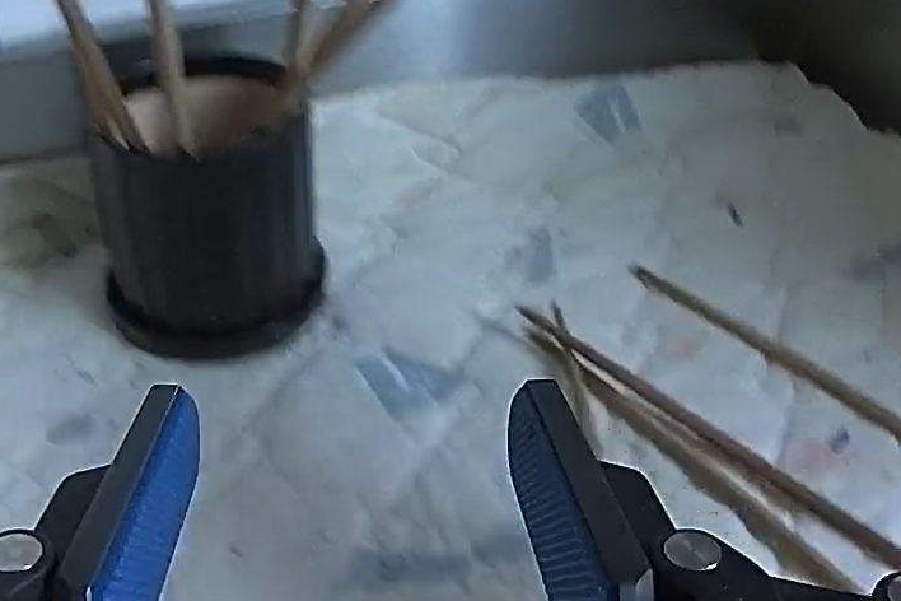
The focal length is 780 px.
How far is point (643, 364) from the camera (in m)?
0.346
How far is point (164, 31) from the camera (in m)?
0.248
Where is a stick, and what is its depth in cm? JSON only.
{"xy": [779, 353], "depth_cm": 34.0}
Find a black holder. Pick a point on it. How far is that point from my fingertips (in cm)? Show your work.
Where the fingertips would meet: pixel (350, 398), depth ≈ 13.1 cm
Black holder: pixel (213, 243), depth ≈ 33.1 cm
Ahead = object depth − fingertip depth = 33.1 − 13.1 = 20.0 cm
Right of the fingertips ≈ -5.9 cm
Down from the fingertips ≈ -1.4 cm
Distance = √(ahead² + right² + down²) = √(20.0² + (-5.9)² + (-1.4)²) = 20.9 cm
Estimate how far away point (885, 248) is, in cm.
40.4
